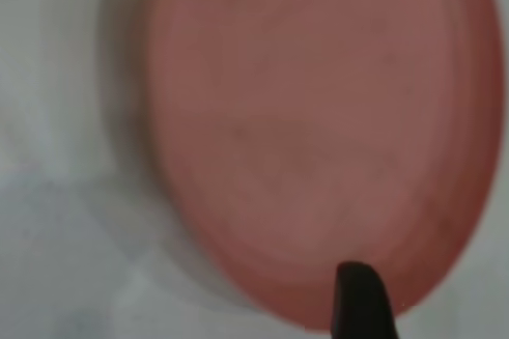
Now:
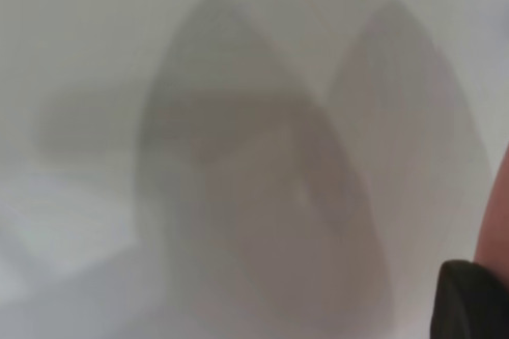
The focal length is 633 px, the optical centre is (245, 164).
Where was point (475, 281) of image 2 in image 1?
on the gripper
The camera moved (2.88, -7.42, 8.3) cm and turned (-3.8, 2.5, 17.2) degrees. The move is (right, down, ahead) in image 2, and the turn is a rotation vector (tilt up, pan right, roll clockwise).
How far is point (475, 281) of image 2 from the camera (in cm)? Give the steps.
Same point in image 1: it moves with the camera, so can't triangulate
Depth ≈ 11.6 cm
